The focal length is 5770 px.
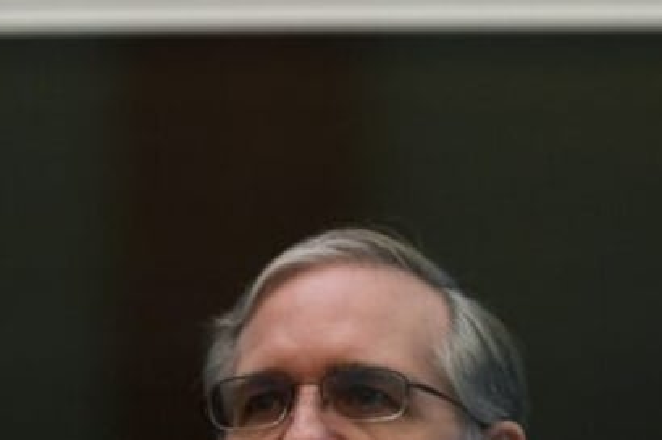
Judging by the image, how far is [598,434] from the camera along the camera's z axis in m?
15.2

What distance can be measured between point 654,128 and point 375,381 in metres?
9.64

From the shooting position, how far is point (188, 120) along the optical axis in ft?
49.8

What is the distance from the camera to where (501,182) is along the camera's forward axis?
50.3 feet

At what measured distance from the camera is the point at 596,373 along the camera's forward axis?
601 inches

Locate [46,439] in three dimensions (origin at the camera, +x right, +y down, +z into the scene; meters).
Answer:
(-0.75, 0.58, 15.19)

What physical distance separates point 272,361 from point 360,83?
947 centimetres

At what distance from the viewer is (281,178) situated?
15.2 m

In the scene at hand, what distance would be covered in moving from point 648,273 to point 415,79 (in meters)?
0.82

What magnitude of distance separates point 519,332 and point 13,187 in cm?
139

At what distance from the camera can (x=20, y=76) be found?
49.7 feet

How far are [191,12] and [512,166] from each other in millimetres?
1029

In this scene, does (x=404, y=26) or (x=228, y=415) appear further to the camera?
(x=404, y=26)

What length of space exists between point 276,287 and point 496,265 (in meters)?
9.66

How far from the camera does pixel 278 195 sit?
15.2 metres

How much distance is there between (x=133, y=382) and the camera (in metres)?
15.2

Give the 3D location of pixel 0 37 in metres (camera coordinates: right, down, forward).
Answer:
(-0.87, -0.48, 15.13)

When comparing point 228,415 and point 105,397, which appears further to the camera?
point 105,397

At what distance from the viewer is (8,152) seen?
1528 cm

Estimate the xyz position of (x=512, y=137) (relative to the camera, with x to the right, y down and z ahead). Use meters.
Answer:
(0.48, -0.22, 15.31)

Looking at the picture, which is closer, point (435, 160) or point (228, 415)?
point (228, 415)
